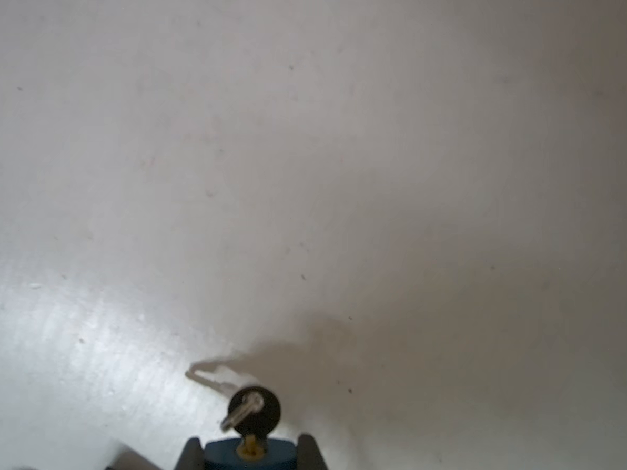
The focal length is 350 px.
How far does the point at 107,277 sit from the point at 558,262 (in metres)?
0.14

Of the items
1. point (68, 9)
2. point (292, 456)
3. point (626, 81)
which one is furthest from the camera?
point (626, 81)

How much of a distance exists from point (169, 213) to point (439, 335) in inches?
3.74

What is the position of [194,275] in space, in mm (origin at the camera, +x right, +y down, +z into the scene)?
(-39, 13, 112)

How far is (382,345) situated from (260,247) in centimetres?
5.0

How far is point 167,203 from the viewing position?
0.11 meters

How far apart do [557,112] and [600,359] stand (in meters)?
0.07

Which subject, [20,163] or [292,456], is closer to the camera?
[292,456]

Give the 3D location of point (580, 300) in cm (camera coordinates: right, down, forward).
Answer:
(8.1, 2.0, 12.6)

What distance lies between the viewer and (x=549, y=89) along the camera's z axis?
0.397 feet

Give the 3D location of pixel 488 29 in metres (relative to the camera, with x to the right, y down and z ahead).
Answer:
(0.049, -0.056, 0.118)

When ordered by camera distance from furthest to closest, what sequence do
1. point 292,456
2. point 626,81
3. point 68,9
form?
point 626,81
point 68,9
point 292,456

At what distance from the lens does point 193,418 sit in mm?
115

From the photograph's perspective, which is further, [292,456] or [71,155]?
[71,155]

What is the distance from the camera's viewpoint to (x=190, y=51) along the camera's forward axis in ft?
0.35

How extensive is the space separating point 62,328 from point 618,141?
0.18 meters

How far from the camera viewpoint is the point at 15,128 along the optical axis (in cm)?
10.2

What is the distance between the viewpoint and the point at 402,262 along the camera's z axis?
0.12 metres

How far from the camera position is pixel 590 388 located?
12.8cm

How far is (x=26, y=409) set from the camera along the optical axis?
0.354 ft

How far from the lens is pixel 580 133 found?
0.12 metres

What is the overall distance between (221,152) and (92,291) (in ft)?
0.20

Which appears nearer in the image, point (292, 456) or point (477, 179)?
point (292, 456)
